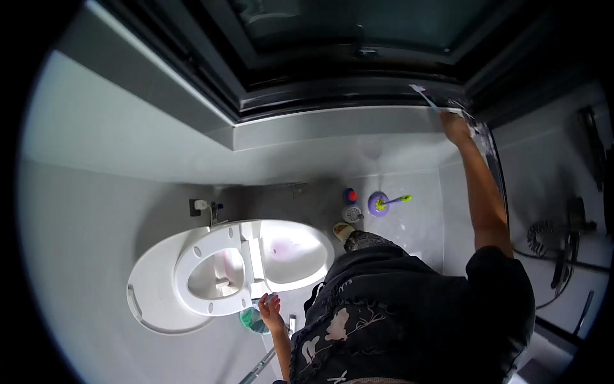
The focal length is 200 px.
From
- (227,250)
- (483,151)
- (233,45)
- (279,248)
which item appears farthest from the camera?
(279,248)

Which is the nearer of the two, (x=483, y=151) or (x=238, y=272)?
(x=483, y=151)

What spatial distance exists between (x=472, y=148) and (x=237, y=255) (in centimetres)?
99.0

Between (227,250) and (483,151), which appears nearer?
(483,151)

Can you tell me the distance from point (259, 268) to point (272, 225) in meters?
0.284

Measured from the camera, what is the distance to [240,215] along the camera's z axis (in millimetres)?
1281

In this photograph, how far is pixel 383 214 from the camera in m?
1.335

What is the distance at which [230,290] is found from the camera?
816 millimetres

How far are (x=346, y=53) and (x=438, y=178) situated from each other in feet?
4.040

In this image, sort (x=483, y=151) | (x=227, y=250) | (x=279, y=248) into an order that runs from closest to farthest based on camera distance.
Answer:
(x=483, y=151)
(x=227, y=250)
(x=279, y=248)

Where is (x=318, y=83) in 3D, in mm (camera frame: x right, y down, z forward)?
(-5, -270, 432)

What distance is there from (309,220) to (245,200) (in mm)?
463

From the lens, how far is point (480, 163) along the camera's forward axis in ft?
0.981

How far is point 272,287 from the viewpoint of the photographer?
37.37 inches

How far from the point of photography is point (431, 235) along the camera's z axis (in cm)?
131.0

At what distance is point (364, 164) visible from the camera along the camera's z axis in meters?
1.274

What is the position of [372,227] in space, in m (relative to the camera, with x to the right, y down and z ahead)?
(0.365, 0.239, 1.337)

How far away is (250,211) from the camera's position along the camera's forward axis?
1.321 meters

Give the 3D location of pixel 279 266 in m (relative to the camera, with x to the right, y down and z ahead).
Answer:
(-0.238, 0.428, 1.084)

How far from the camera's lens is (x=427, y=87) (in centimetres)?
43.0

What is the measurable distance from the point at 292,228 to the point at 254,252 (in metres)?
0.304

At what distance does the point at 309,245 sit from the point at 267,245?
9.90 inches
